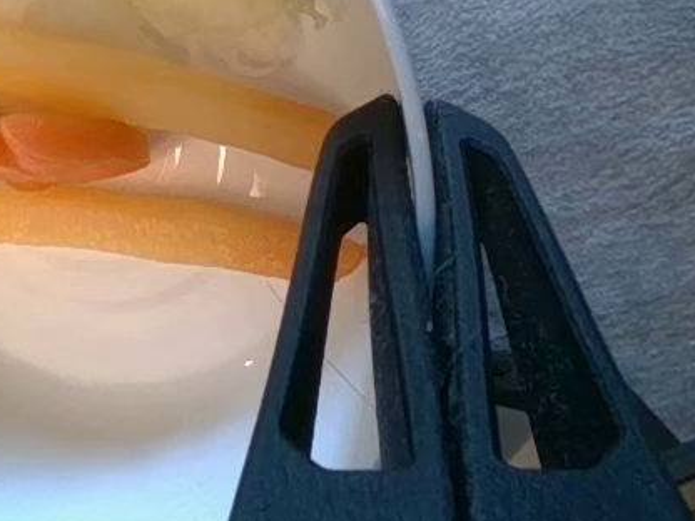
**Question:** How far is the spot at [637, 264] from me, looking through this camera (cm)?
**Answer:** 77.7

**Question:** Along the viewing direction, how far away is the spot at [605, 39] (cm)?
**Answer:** 72.8

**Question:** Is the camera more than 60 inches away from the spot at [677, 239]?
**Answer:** no

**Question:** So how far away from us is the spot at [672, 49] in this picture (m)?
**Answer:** 0.722

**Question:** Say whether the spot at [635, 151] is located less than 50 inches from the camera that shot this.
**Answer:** yes

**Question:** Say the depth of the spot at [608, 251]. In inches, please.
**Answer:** 30.6

